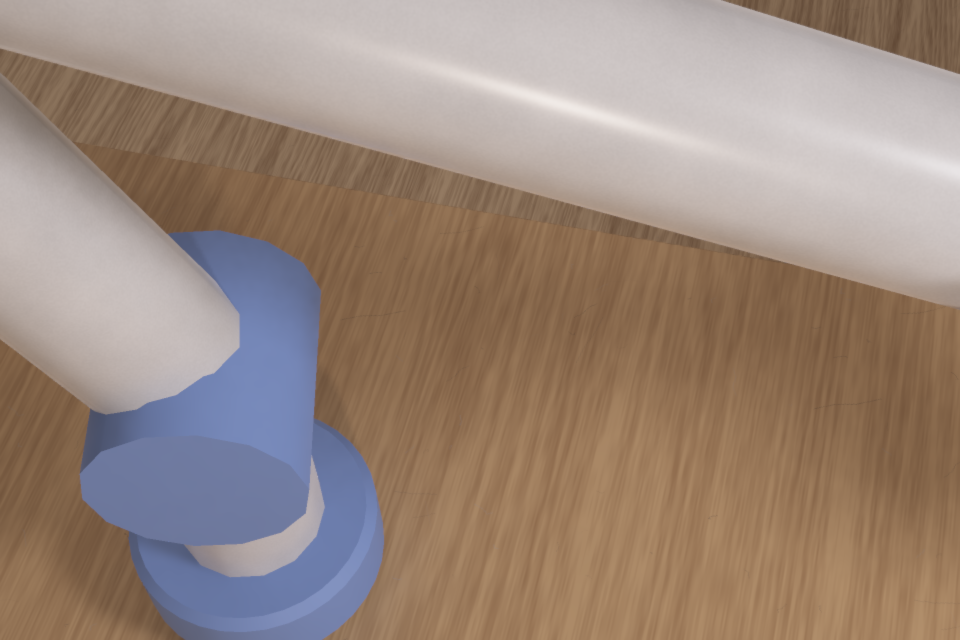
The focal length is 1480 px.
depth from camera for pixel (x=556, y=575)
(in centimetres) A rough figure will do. about 61 cm
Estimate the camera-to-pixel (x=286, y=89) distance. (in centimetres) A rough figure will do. about 34 cm
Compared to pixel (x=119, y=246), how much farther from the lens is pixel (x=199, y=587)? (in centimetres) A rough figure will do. about 13 cm
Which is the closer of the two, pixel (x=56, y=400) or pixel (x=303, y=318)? pixel (x=303, y=318)
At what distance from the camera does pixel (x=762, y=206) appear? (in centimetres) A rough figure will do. about 36 cm
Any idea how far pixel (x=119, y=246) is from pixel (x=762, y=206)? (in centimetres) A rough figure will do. about 20 cm
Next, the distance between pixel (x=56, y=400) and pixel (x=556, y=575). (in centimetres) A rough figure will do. about 24 cm
